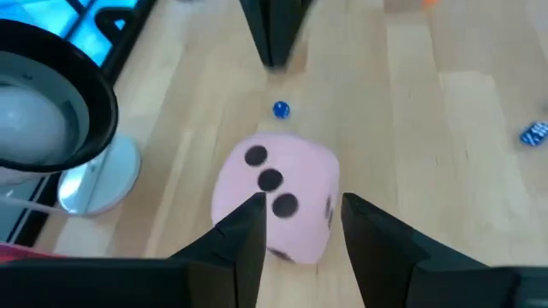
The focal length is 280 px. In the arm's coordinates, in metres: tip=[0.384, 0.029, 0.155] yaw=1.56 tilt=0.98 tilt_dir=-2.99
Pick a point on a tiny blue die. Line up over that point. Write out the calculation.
Tiny blue die: at (533, 141)
Going straight down, the gripper lands at: (329, 280)
Error right in the picture ≈ 0.185 m
Error up in the picture ≈ 0.100 m
Picture right, in the arm's axes = (cos(yaw), sin(yaw)) = (cos(1.56), sin(1.56)) = (0.011, 1.000)
Picture up, in the arm's axes = (-sin(yaw), cos(yaw)) = (-1.000, 0.011)
Move = error right × picture right + error up × picture up = 0.185 × (0.011, 1.000) + 0.100 × (-1.000, 0.011) = (-0.098, 0.186) m
Target = tip + move = (0.384, 0.029) + (-0.098, 0.186) = (0.286, 0.215) m
Distance to move = √((-0.098)² + 0.186²) = 0.210 m
Lined up to begin with (within 0.02 m)? 0.210 ≥ 0.02, so no
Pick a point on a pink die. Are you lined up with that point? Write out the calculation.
Pink die: at (278, 165)
Going straight down, the gripper lands at: (329, 280)
Error right in the picture ≈ -0.023 m
Error up in the picture ≈ 0.060 m
Picture right, in the arm's axes = (cos(yaw), sin(yaw)) = (cos(1.56), sin(1.56)) = (0.011, 1.000)
Picture up, in the arm's axes = (-sin(yaw), cos(yaw)) = (-1.000, 0.011)
Move = error right × picture right + error up × picture up = -0.023 × (0.011, 1.000) + 0.060 × (-1.000, 0.011) = (-0.060, -0.022) m
Target = tip + move = (0.384, 0.029) + (-0.060, -0.022) = (0.324, 0.007) m
Distance to move = √((-0.060)² + (-0.022)²) = 0.064 m
Lined up (within 0.02 m)? 0.064 ≥ 0.02, so no
